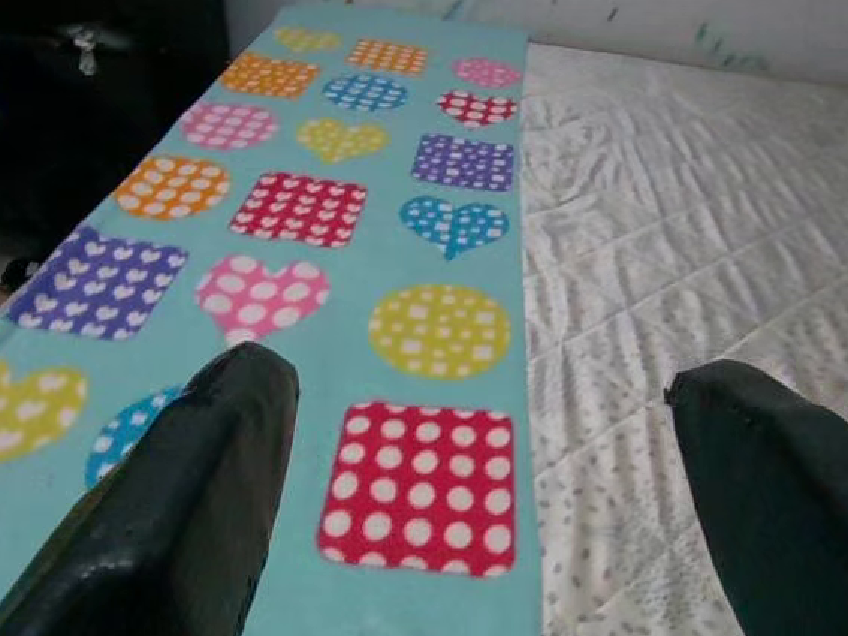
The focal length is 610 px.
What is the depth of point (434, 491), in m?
0.44
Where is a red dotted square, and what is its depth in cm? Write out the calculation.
Position in the image: (422, 493)
Edge pixels: (330, 478), (513, 497)
Apparent span = sqrt((513 - 330)**2 + (497 - 478)**2) = 184 px
True span ~ 13.3 cm
Depth = focal length * true span / apparent span = 610 * 13.3 / 184 = 44.1 cm
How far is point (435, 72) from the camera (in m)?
1.02
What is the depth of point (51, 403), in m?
0.47
